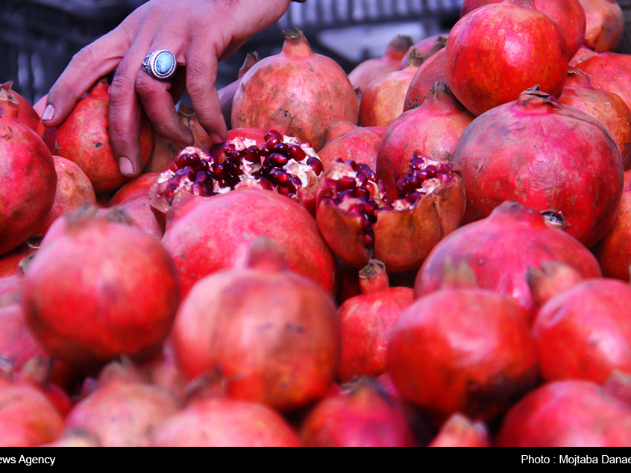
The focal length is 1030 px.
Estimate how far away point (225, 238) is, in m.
0.622
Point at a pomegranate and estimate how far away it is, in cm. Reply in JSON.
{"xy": [501, 255], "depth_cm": 56.3}
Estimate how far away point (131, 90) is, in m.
0.840
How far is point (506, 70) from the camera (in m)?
0.730
